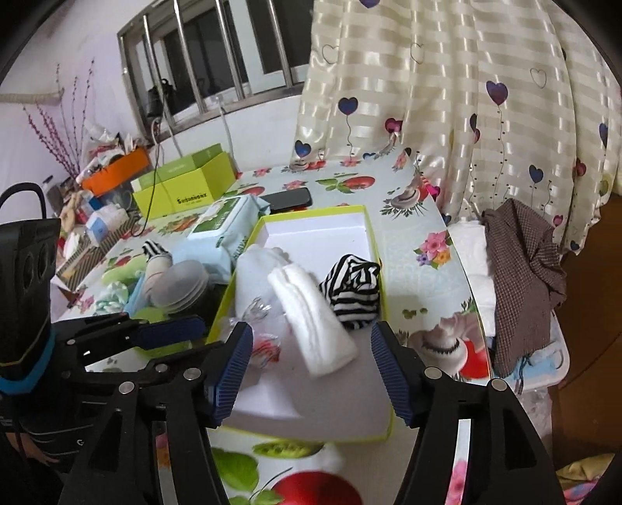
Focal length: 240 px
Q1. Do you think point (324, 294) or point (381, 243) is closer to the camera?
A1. point (324, 294)

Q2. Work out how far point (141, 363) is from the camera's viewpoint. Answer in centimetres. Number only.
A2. 21.7

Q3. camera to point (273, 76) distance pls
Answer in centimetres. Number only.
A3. 51.4

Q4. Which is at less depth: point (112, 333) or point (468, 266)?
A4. point (112, 333)

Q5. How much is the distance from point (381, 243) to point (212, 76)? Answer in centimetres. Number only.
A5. 72.6

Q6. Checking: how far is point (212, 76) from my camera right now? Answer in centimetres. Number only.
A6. 53.2

